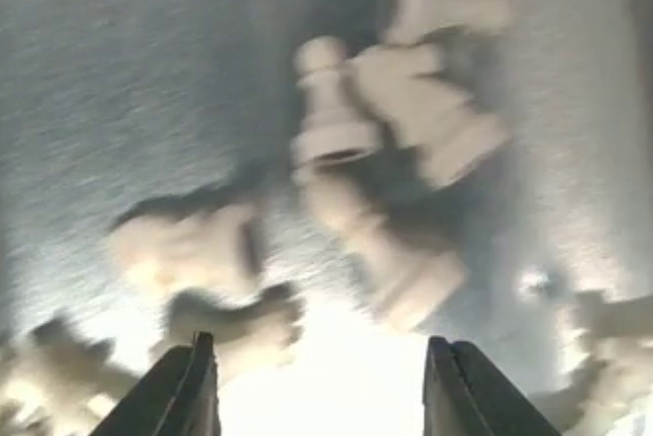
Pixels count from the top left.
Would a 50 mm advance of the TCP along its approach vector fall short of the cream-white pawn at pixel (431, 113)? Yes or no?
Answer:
Yes.
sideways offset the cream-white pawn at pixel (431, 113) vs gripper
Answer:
22 mm right or so.
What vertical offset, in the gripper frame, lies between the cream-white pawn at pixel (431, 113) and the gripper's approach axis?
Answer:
That's 7 mm up, gripper frame.
